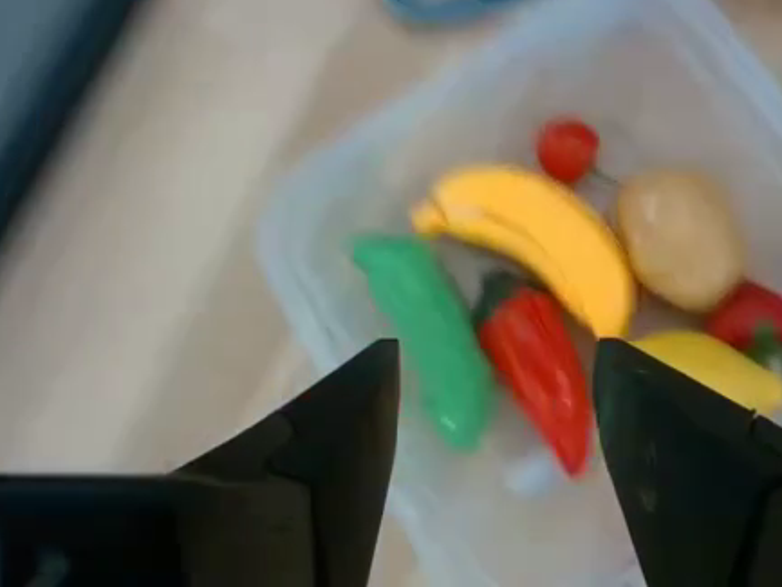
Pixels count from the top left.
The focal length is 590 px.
**Question:** If a robot misplaced the lemon onto the red chilli's location, which direction in the image fixes it, right or left?
**Answer:** Right

**Question:** To list the red chilli after the strawberry located at (757, 315) when naming things across the image from one edge to the other, which edge, left or right, do you begin at?
**Answer:** Right

**Question:** Gust hitting the lemon on its centre-facing side: would it move right or left in the photo?
**Answer:** Right

**Question:** Sweeping a ruler's edge bottom-to-top across the picture, which object does it meet first, the small red tomato located at (569, 147) or the strawberry located at (757, 315)?
**Answer:** The strawberry

**Question:** A list of the two items meant to run from left to right was accidentally written right to left. Which item heads that mistaken list, the yellow banana or the strawberry located at (757, 315)?
**Answer:** The strawberry

**Question:** From the wrist camera's view, if the gripper slides left, is it moving away from or toward the tan potato?
**Answer:** Away from

